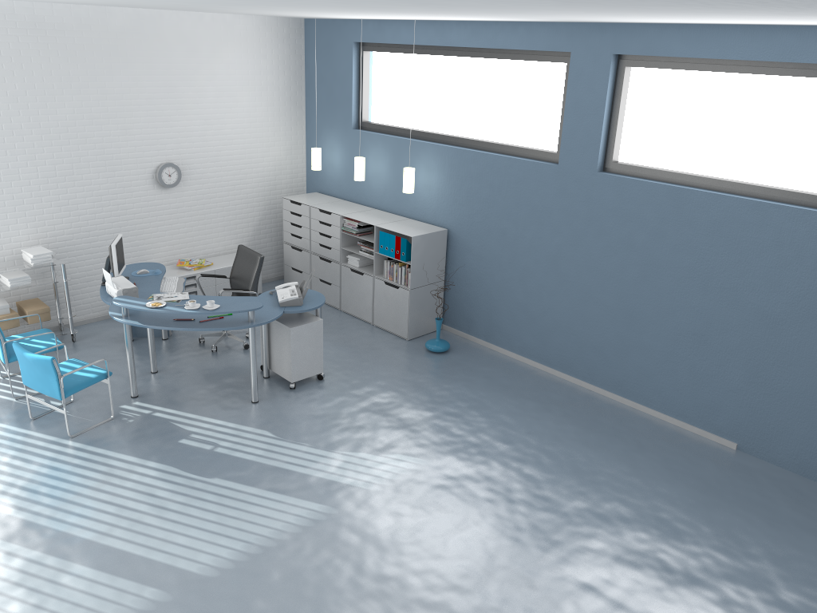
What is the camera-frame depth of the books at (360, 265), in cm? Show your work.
Edge pixels: (348, 261), (372, 266)
Physical size parallel to the image plane ~ 28.0 cm
Apparent size = sqrt((372 - 348)**2 + (266 - 261)**2) = 25 px
Focal length ~ 710 px
Distance = focal length * physical size / apparent size = 710 * 28.0 / 25 = 795.2 cm
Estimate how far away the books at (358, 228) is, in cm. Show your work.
Edge pixels: (342, 226), (373, 229)
Physical size parallel to the image plane ~ 34.3 cm
Apparent size = sqrt((373 - 342)**2 + (229 - 226)**2) = 31 px
Distance = focal length * physical size / apparent size = 710 * 34.3 / 31 = 785.6 cm
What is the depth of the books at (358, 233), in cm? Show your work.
Edge pixels: (342, 233), (373, 232)
Physical size parallel to the image plane ~ 34.9 cm
Apparent size = sqrt((373 - 342)**2 + (233 - 232)**2) = 31 px
Distance = focal length * physical size / apparent size = 710 * 34.9 / 31 = 799.3 cm
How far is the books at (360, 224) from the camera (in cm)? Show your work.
Edge pixels: (343, 222), (373, 227)
Physical size parallel to the image plane ~ 33.4 cm
Apparent size = sqrt((373 - 343)**2 + (227 - 222)**2) = 30 px
Distance = focal length * physical size / apparent size = 710 * 33.4 / 30 = 790.5 cm
